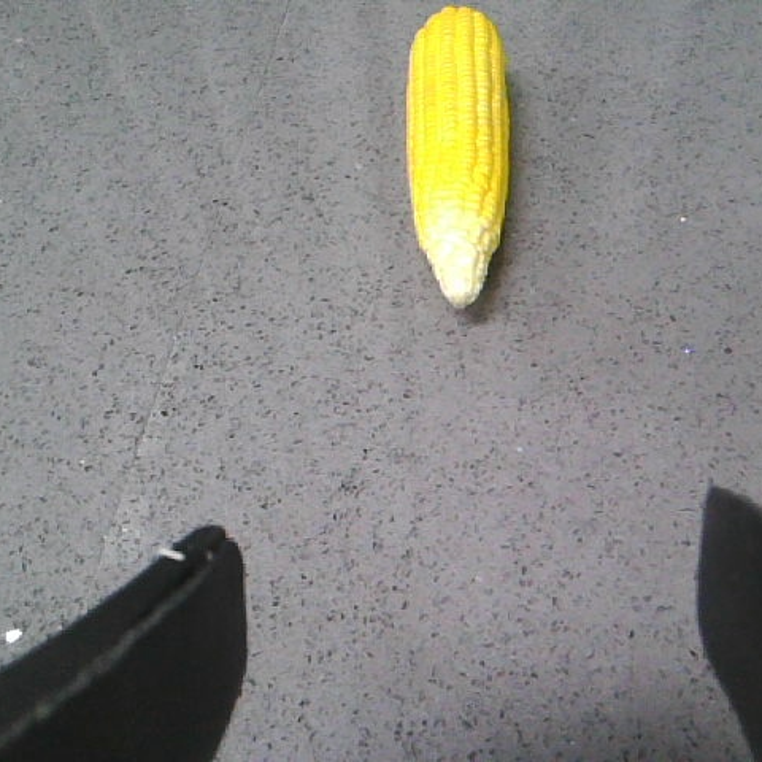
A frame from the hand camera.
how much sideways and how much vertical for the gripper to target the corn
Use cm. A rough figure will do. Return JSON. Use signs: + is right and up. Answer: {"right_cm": -1, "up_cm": 6}
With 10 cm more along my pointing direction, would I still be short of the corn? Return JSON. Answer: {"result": true}
